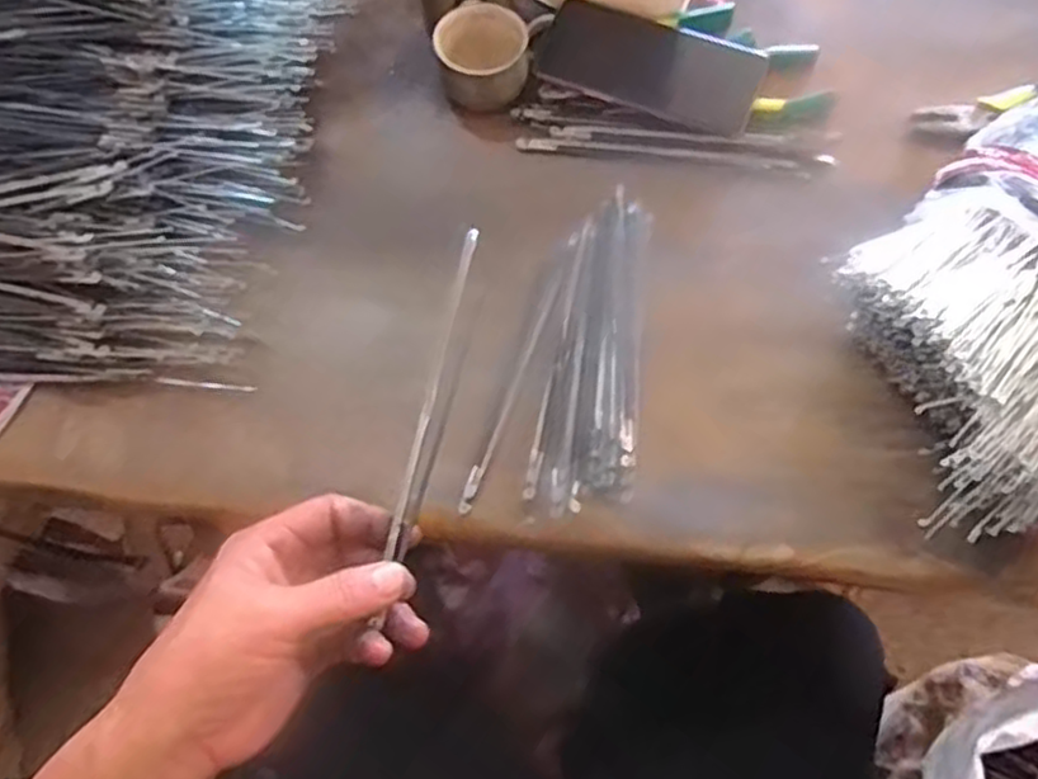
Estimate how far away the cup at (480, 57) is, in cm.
57.5
